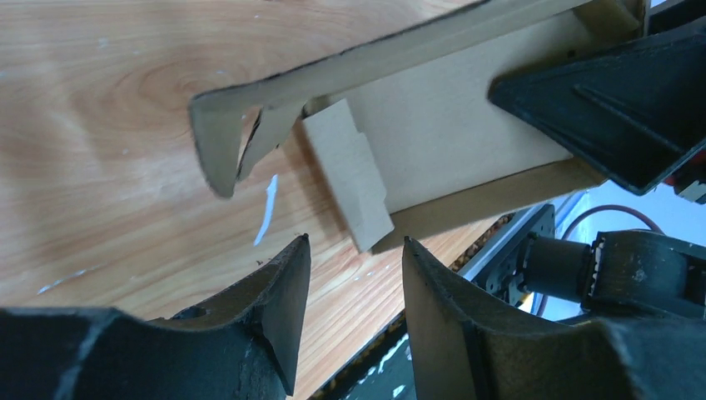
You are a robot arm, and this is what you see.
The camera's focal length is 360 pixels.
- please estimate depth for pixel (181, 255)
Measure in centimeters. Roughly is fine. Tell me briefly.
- Pixel (181, 255) sits about 14 cm away.
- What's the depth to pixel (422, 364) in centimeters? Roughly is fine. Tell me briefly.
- Approximately 10 cm.
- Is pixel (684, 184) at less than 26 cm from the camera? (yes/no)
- yes
